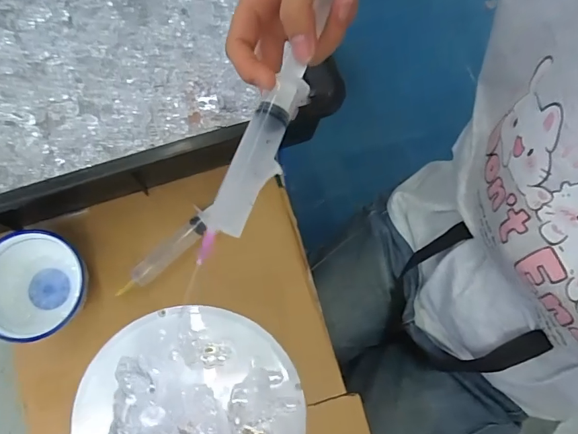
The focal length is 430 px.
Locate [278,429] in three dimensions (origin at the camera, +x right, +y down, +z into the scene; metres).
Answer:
(-0.007, 0.123, 0.239)

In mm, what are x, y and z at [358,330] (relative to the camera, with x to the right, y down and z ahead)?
(88, 146, 543)

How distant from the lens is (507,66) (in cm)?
34.7

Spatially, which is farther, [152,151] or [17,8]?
[17,8]

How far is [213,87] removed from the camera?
453mm

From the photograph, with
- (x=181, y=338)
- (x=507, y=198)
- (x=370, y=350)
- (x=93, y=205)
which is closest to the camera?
(x=181, y=338)

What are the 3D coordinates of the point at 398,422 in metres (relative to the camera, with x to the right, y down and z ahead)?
(0.124, 0.238, 0.483)

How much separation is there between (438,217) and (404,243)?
0.055 metres

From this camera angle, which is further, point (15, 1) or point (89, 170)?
point (15, 1)

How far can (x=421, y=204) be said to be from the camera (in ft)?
1.731

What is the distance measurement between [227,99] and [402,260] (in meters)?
0.290

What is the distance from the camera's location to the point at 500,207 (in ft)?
1.161

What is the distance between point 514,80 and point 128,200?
1.193 ft

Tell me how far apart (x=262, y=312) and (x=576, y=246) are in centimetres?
26.3

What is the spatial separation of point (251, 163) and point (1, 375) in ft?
1.170

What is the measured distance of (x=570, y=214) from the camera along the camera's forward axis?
29.9cm

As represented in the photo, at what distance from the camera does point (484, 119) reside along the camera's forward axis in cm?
39.5

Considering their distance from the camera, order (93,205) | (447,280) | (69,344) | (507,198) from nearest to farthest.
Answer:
(507,198) → (69,344) → (93,205) → (447,280)

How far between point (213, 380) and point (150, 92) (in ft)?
1.119

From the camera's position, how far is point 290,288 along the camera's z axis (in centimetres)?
42.7

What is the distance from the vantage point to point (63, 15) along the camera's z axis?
1.484 ft

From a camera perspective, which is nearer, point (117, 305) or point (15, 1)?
point (117, 305)

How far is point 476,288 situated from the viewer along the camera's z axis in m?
0.453
